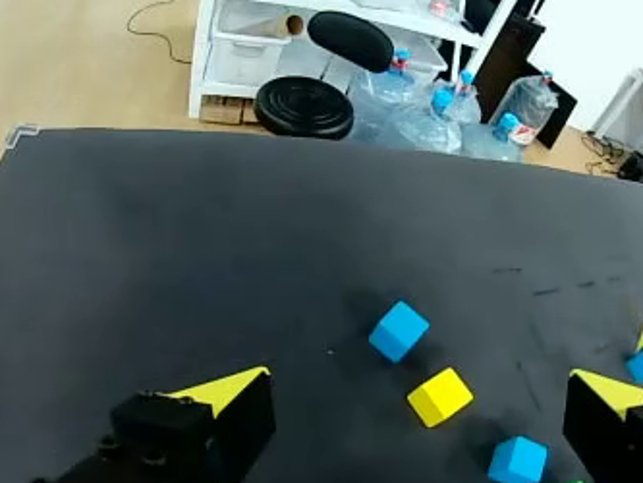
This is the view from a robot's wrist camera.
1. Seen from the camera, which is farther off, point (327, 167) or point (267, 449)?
Point (327, 167)
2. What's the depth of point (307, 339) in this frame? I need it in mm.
Around 299 mm
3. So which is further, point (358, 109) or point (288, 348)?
Point (358, 109)
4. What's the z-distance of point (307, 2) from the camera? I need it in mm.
Around 1231 mm
